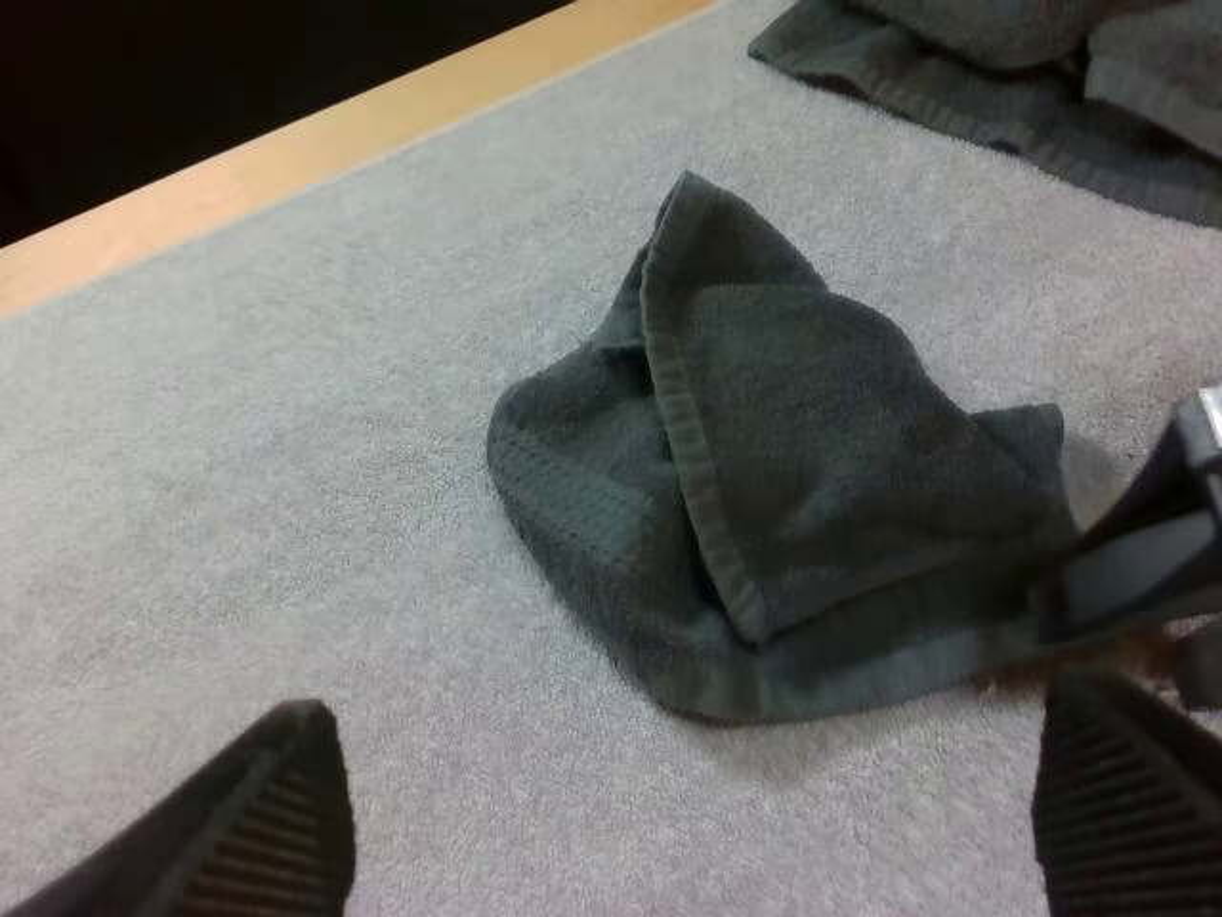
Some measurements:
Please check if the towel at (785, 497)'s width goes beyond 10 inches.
no
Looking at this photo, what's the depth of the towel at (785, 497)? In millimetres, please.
The towel at (785, 497) sits about 398 millimetres away.
